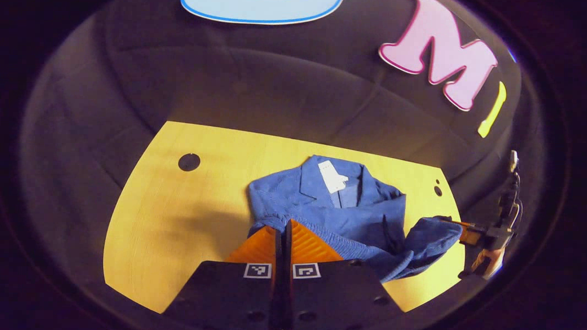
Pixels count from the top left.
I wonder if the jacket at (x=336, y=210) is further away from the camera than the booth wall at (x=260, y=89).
yes

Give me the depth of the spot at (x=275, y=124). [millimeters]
423

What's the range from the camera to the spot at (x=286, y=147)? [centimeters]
49.9

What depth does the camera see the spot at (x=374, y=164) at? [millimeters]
546

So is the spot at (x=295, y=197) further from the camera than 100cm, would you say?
no

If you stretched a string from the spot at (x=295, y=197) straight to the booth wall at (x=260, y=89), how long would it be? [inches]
11.0

